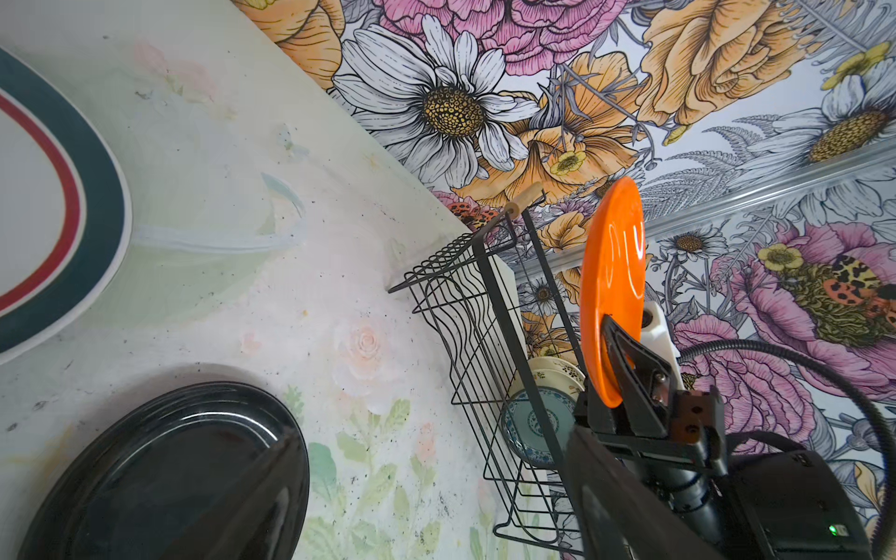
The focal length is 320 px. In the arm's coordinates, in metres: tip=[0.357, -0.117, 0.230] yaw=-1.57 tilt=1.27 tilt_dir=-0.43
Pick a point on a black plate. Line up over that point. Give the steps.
Black plate: pixel (144, 481)
Spot straight below the gripper: (161, 475)
Offset right in the image ~ -0.007 m
Offset up in the image ~ -0.003 m
Image right, in the arm's axes = (cos(yaw), sin(yaw)) = (cos(-1.57), sin(-1.57)) = (0.001, -1.000)
Image up, in the arm's axes = (-sin(yaw), cos(yaw)) = (1.000, 0.001)
Move = offset right * image right + offset up * image up = -0.007 * (0.001, -1.000) + (-0.003) * (1.000, 0.001) = (-0.003, 0.007) m
New position = tip + move = (0.357, -0.117) + (-0.003, 0.007) = (0.354, -0.110) m
Length of the move = sqrt((-0.003)**2 + 0.007**2) = 0.008 m
Lined up to begin with (within 0.02 m)? 0.008 < 0.02, so yes
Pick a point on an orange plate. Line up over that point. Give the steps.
Orange plate: pixel (614, 265)
Spot straight below the gripper: (161, 475)
Offset right in the image ~ 0.141 m
Offset up in the image ~ 0.117 m
Image right, in the arm's axes = (cos(yaw), sin(yaw)) = (cos(-1.57), sin(-1.57)) = (0.001, -1.000)
Image up, in the arm's axes = (-sin(yaw), cos(yaw)) = (1.000, 0.001)
Move = offset right * image right + offset up * image up = 0.141 * (0.001, -1.000) + 0.117 * (1.000, 0.001) = (0.117, -0.141) m
New position = tip + move = (0.357, -0.117) + (0.117, -0.141) = (0.474, -0.258) m
Length of the move = sqrt(0.117**2 + (-0.141)**2) = 0.183 m
Lined up to begin with (within 0.02 m)? 0.183 >= 0.02, so no
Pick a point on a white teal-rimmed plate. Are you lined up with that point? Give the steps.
White teal-rimmed plate: pixel (63, 187)
Spot straight below the gripper: (161, 475)
Offset right in the image ~ -0.108 m
Offset up in the image ~ 0.128 m
Image right, in the arm's axes = (cos(yaw), sin(yaw)) = (cos(-1.57), sin(-1.57)) = (0.001, -1.000)
Image up, in the arm's axes = (-sin(yaw), cos(yaw)) = (1.000, 0.001)
Move = offset right * image right + offset up * image up = -0.108 * (0.001, -1.000) + 0.128 * (1.000, 0.001) = (0.128, 0.108) m
New position = tip + move = (0.357, -0.117) + (0.128, 0.108) = (0.485, -0.009) m
Length of the move = sqrt(0.128**2 + 0.108**2) = 0.167 m
Lined up (within 0.02 m)? 0.167 >= 0.02, so no
